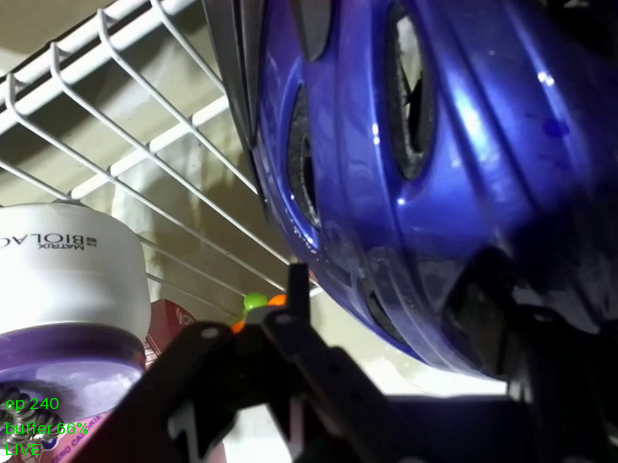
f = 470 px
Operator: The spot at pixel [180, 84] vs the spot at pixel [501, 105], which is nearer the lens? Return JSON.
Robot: {"result": "spot at pixel [501, 105]"}
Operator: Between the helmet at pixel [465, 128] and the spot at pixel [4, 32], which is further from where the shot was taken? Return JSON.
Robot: {"result": "spot at pixel [4, 32]"}
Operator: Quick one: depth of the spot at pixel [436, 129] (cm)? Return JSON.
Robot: {"result_cm": 11.4}
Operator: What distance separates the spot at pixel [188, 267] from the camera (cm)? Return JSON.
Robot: {"result_cm": 33.2}
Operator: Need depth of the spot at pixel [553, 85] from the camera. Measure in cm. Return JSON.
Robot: {"result_cm": 10.4}
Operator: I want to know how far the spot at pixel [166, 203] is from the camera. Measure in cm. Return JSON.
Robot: {"result_cm": 27.0}
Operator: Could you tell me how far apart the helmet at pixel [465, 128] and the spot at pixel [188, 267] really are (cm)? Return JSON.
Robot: {"result_cm": 25.8}
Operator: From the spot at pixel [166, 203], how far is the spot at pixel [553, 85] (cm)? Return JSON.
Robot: {"result_cm": 21.4}
